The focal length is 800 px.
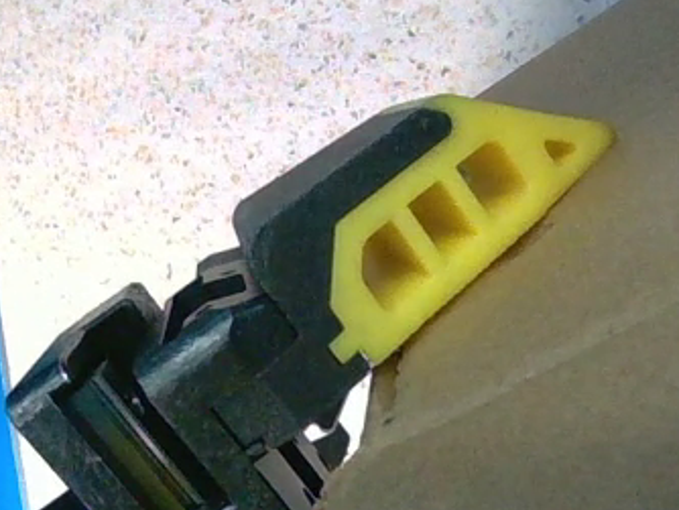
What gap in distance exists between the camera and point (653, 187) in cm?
10.6

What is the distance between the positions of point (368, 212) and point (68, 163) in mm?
321

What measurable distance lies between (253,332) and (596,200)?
0.053 metres

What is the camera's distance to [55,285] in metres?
0.411

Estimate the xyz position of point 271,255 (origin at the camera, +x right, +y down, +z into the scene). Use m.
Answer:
(-0.009, 0.000, 0.108)

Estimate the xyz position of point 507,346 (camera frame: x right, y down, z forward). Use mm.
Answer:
(20, 11, 94)

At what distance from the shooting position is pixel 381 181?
4.53 inches

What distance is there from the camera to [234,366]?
104 mm

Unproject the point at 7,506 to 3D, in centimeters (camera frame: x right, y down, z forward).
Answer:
(-20.1, 15.2, 46.3)

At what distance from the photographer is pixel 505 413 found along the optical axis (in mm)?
82

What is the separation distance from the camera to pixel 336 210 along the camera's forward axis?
4.42 inches

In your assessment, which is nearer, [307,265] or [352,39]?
[307,265]

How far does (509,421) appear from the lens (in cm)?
8.0

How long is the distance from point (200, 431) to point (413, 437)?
0.030m

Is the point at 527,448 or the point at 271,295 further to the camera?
the point at 271,295

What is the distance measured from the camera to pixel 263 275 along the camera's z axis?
0.107 m

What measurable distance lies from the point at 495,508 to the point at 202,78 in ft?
1.007

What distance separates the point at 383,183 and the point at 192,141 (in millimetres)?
255

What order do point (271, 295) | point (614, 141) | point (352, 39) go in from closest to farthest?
1. point (271, 295)
2. point (614, 141)
3. point (352, 39)

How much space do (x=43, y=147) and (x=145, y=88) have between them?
0.250ft

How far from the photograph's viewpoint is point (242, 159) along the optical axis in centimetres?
34.2

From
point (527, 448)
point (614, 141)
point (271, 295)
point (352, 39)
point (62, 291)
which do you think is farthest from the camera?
point (62, 291)
